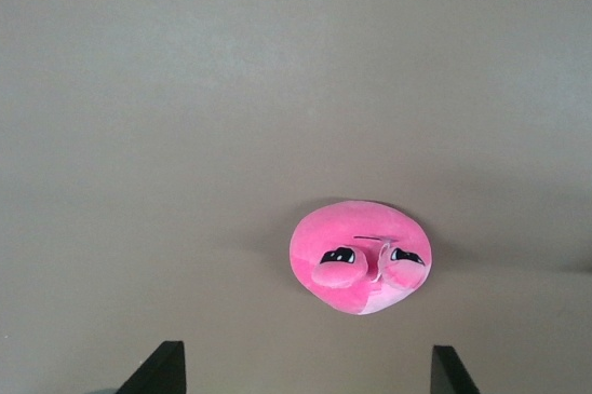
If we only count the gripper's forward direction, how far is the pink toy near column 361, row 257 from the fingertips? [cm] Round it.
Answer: 30 centimeters
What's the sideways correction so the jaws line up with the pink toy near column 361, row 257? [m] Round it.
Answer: right 0.04 meters
